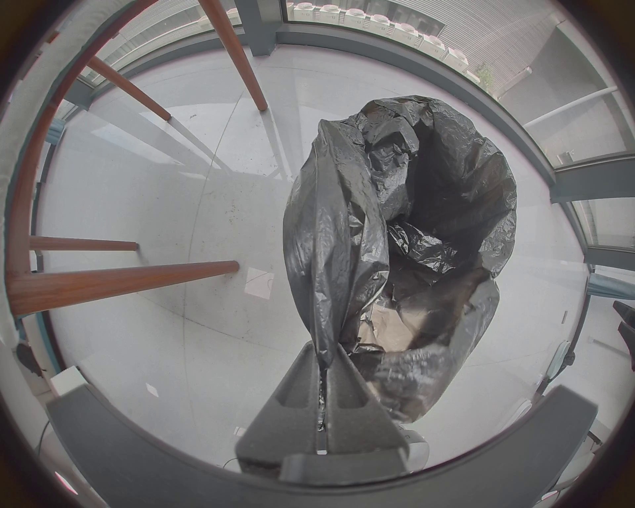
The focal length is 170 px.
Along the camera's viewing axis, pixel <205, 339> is 40.5 cm out.
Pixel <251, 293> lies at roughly 39.9 cm from the camera.
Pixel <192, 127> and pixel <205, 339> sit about 61.5 cm from each other.
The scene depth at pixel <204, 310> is 40.0 cm.
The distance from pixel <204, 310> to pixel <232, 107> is 56.7 cm.
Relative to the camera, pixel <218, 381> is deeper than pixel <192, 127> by 5.5 cm.
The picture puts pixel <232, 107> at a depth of 35.9 cm.
